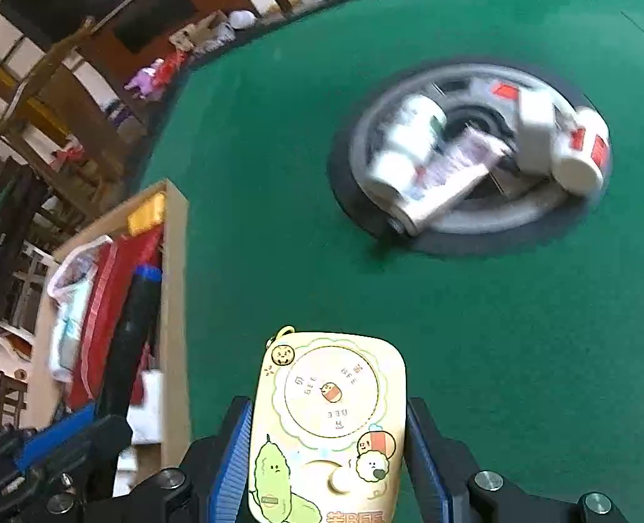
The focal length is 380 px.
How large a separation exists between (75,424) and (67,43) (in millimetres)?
963

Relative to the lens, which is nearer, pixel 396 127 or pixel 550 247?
pixel 550 247

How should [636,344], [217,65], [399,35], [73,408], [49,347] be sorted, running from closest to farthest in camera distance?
[636,344]
[73,408]
[49,347]
[399,35]
[217,65]

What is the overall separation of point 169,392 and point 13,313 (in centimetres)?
191.1

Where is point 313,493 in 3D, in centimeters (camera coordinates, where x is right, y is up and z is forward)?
(-0.3, -6.3, 9.1)

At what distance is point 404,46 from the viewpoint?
37.5 centimetres

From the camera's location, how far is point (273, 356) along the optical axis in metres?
0.109

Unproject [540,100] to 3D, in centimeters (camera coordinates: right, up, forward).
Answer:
(13.4, 10.4, 19.5)

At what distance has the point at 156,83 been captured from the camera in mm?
1967

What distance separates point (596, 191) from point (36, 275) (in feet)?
9.239

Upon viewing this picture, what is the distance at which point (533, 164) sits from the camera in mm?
220

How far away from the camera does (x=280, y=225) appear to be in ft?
1.010

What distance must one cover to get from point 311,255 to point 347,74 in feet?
0.766

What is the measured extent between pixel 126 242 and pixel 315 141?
0.198m

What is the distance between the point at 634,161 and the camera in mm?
201

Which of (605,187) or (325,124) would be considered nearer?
(605,187)

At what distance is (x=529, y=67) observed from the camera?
0.931 ft

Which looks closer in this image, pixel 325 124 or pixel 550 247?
pixel 550 247

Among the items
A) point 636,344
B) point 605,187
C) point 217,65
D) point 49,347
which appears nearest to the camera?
point 636,344

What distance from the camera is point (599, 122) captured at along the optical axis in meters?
0.191

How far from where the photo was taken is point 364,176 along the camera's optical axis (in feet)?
0.968

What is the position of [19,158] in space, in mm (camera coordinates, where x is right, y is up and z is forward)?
(-2482, 948, 2356)

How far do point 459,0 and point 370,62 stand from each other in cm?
17.7
